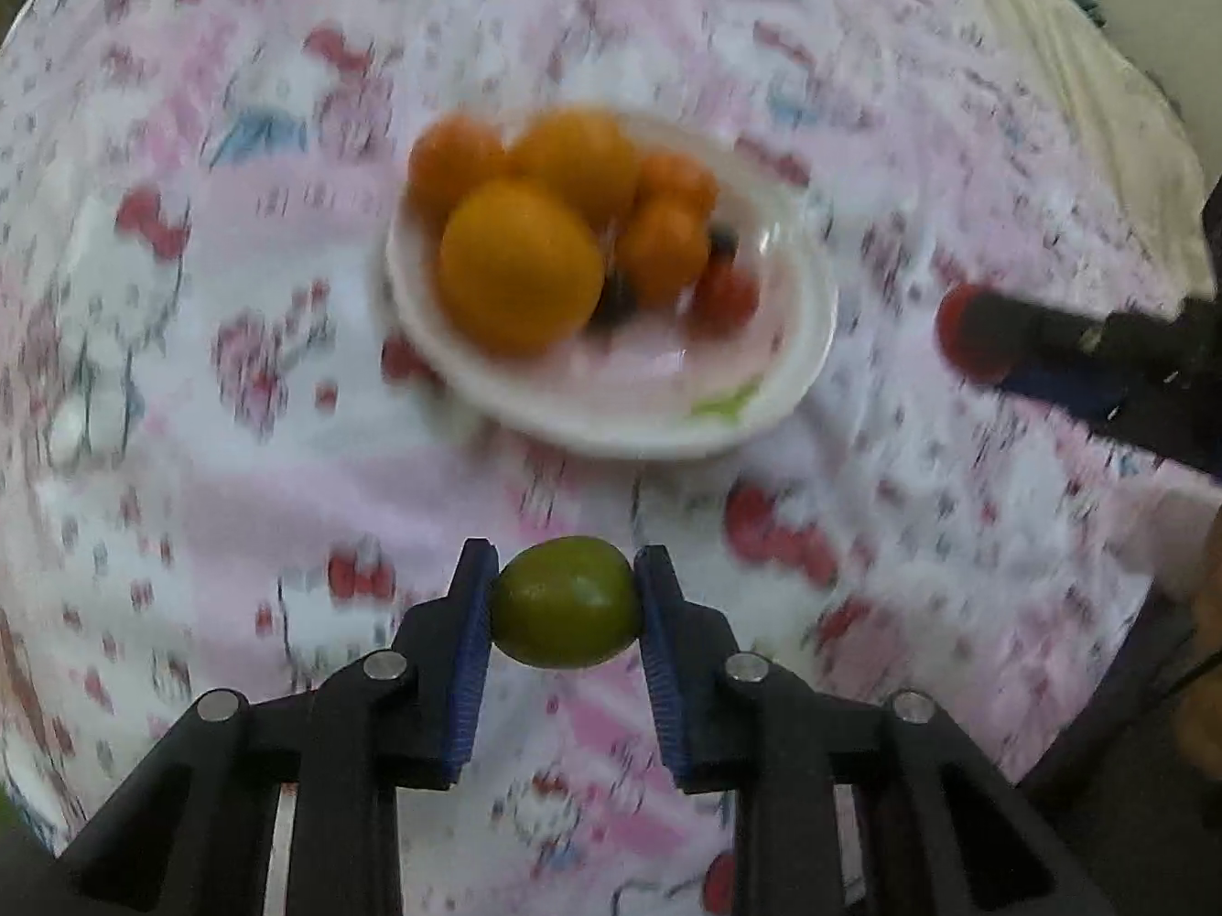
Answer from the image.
Input: Discarding the one that sits higher in the picture, which of the big orange at <521, 265> or the green tomato at <567, 608> is kept?
Output: The green tomato.
Input: Moving your eyes downward from the top of the picture, which do you hit first: the big orange at <521, 265> or the green tomato at <567, 608>?
Output: The big orange.
Input: With a depth crop keeping only points closer than some threshold, which of the big orange at <521, 265> or the green tomato at <567, 608> could be kept while the other is removed?
Output: The green tomato.
